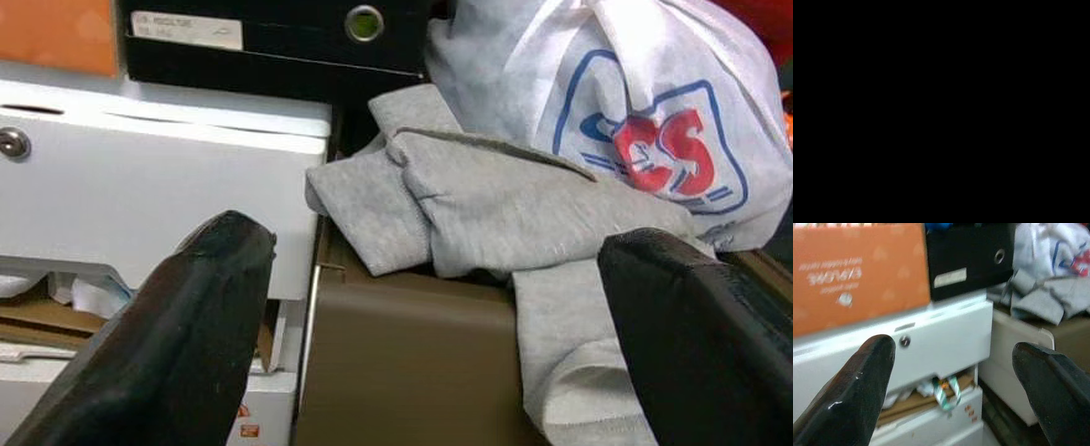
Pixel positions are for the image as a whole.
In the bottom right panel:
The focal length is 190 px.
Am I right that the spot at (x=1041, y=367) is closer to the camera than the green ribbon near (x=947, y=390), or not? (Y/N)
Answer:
Y
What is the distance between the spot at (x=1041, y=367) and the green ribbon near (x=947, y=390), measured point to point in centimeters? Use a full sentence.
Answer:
The spot at (x=1041, y=367) and the green ribbon near (x=947, y=390) sit about 43.9 cm from each other.
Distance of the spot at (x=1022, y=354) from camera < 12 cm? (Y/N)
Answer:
Y
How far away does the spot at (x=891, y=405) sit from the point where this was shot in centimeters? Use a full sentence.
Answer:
The distance between the lens and the spot at (x=891, y=405) is 44.3 cm.
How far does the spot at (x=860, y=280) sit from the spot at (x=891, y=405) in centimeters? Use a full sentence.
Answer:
The actual distance between the spot at (x=891, y=405) and the spot at (x=860, y=280) is close to 29.8 cm.
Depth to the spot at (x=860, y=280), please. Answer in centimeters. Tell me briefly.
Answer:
The depth at the spot at (x=860, y=280) is 27.5 cm.
